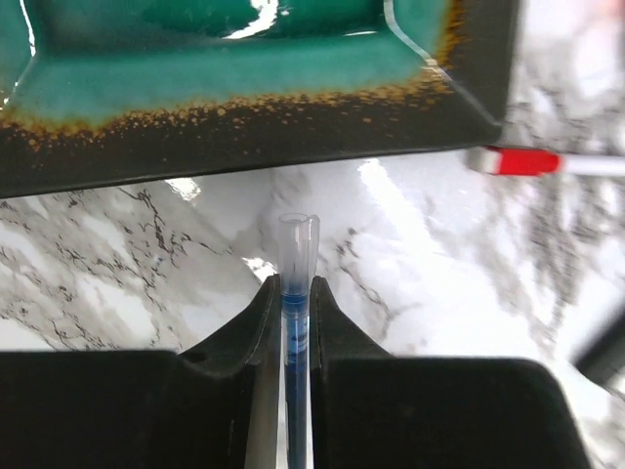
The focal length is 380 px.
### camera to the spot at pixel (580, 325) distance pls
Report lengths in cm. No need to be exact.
22 cm.

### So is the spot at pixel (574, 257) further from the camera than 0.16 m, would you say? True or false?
True.

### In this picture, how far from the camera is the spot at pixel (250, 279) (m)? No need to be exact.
0.18 m.

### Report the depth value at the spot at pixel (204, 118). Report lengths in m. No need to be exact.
0.13 m.

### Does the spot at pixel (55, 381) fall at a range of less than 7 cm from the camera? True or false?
True.

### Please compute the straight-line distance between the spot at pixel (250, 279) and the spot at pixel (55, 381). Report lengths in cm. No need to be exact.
15 cm.

